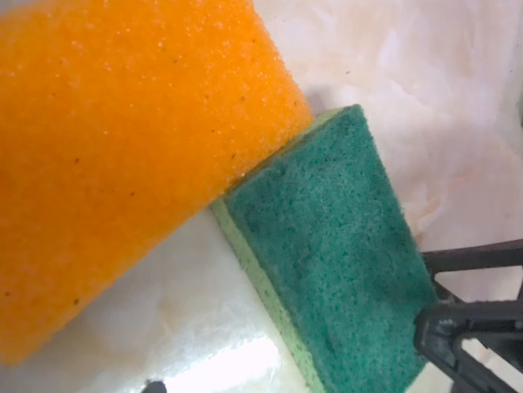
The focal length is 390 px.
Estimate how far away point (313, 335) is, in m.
0.145
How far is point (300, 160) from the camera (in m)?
0.143
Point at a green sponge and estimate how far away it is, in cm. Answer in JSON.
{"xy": [313, 222], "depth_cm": 14.6}
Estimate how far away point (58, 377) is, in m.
0.116
